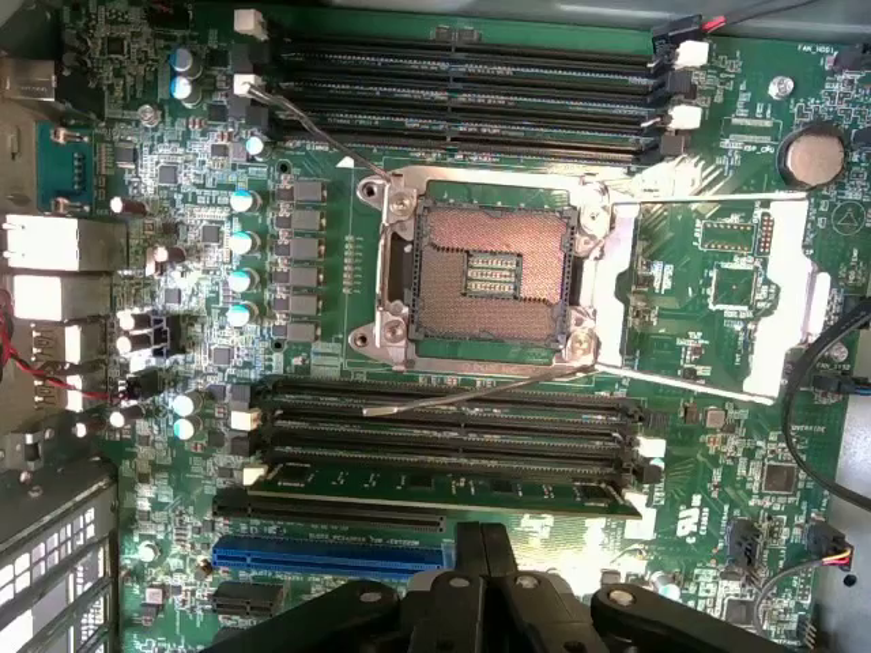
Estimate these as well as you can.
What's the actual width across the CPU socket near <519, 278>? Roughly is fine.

I'd say 9 cm.

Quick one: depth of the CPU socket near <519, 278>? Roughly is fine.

Looks like 20 cm.

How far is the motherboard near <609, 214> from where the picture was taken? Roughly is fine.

Approximately 20 cm.

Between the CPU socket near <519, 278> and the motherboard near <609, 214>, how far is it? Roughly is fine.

That's roughly 4 cm.

